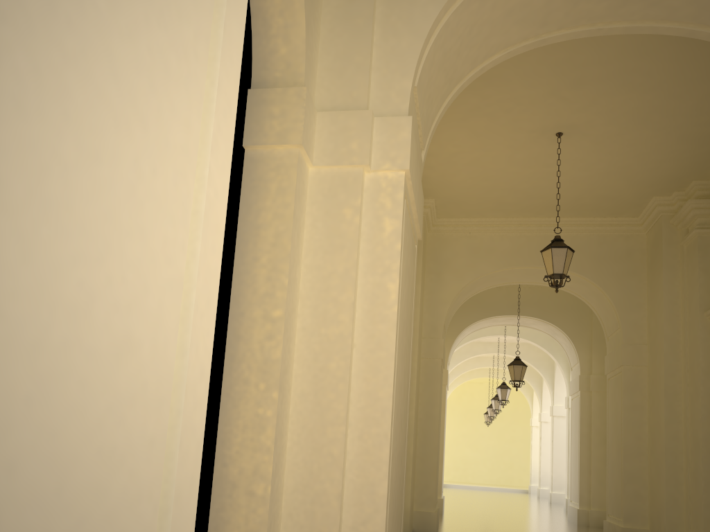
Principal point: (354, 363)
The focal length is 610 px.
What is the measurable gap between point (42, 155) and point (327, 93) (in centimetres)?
429

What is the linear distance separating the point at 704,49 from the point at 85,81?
8.72 meters

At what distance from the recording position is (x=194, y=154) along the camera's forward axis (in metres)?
1.08

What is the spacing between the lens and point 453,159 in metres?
10.4

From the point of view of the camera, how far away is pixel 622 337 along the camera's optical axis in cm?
1225

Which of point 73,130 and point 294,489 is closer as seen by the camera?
point 73,130

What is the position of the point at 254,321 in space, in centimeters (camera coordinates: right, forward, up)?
(-67, 407, 28)

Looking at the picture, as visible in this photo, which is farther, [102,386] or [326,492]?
[326,492]

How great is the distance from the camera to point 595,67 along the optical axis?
7.81 metres

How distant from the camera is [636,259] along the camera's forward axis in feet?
40.7

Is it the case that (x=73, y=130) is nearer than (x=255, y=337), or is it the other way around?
(x=73, y=130)

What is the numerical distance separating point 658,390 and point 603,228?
3.53 metres

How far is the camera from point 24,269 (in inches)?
26.7

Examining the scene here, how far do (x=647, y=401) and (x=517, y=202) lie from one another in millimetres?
4673

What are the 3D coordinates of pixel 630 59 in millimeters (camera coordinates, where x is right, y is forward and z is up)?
(3453, 7607, 3806)

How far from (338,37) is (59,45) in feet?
14.6

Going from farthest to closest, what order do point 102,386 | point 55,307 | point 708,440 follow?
point 708,440 → point 102,386 → point 55,307

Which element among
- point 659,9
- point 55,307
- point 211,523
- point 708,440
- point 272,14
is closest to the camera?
point 55,307

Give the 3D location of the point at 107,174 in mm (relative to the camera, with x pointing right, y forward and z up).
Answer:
(-336, 824, 255)

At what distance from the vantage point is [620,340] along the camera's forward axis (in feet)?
40.5

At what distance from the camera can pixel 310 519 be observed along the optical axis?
13.5ft

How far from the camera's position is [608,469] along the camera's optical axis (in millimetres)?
13009

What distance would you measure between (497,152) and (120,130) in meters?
10.1
